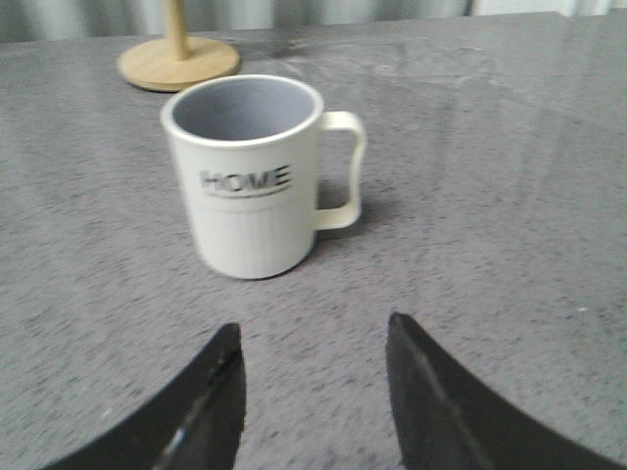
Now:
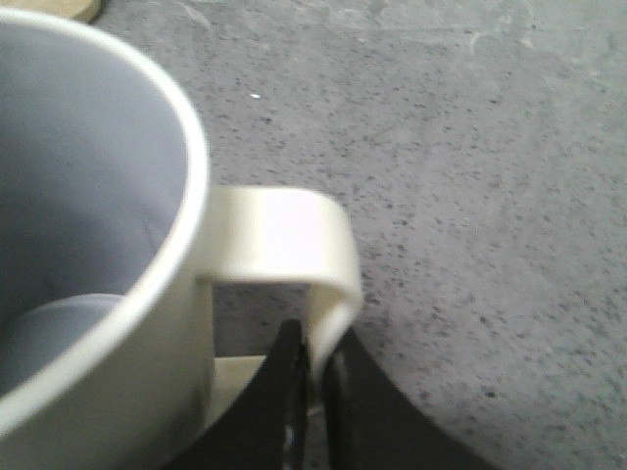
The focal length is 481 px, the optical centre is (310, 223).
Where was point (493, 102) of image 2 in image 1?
[465, 111]
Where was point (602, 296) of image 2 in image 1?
[503, 188]
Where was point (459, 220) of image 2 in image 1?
[438, 161]
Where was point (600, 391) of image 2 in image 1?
[492, 217]
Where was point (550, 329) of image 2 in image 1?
[474, 198]
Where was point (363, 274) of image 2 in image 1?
[387, 180]
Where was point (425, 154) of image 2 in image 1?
[424, 134]
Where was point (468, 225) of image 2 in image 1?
[442, 162]
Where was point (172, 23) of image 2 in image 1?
[281, 74]
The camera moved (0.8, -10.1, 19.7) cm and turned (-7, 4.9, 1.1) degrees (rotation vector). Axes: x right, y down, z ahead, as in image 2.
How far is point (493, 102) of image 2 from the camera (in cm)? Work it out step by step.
In image 1: (465, 111)
Lens distortion: small
Without the rotation = (465, 111) rotated by (7, -4.9, -1.1) degrees = (423, 48)
Shift in x = 423 - 493 = -70 px
Pixels from centre = 423 - 310 = 113 px
Depth = (focal length · move right - pixels from centre · move ahead) / shift = (481 · 0.8 - 113 · 19.7) / (-70) = (384.8 - 2226.1) / (-70) = -1841.3 / (-70) = 26.3 cm
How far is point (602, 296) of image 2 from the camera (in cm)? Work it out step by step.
In image 1: (503, 188)
Lens distortion: small
Without the rotation = (503, 188) rotated by (7, -4.9, -1.1) degrees = (458, 127)
Shift in y = 127 - 296 = -169 px
Pixels from centre = 127 - 223 = -96 px
Depth = (focal length · move down - pixels from centre · move ahead) / shift = (481 · (-10.1) - (-96) · 19.7) / (-169) = (-4858.1 - (-1891.2)) / (-169) = -2966.9 / (-169) = 17.6 cm
